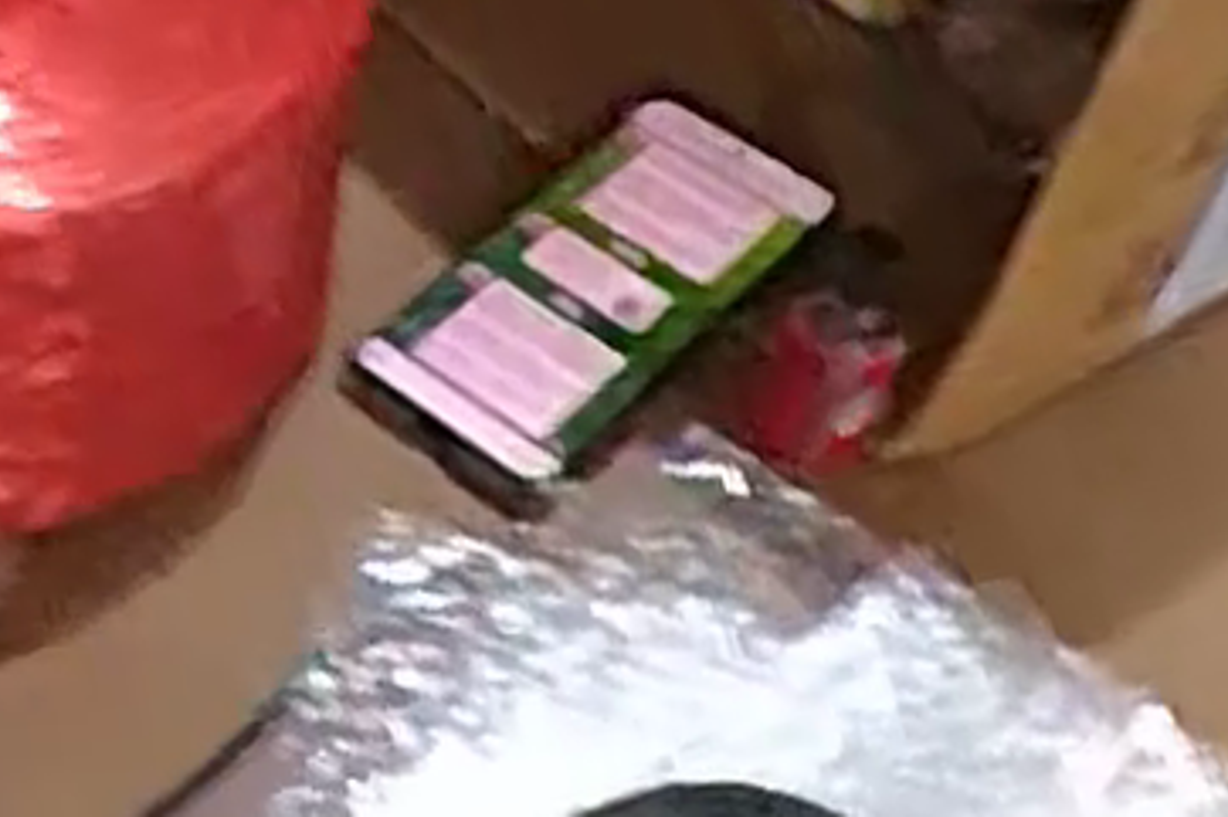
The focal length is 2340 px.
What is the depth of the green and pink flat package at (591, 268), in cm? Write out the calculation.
Endpoints: (441, 431), (739, 135)
Physical size ~ 13.0 cm
Size in the image = sqrt((739 - 441)**2 + (431 - 135)**2) = 420 px
Distance from the camera = focal length * physical size / size in the image = 2340 * 13.0 / 420 = 72.4 cm
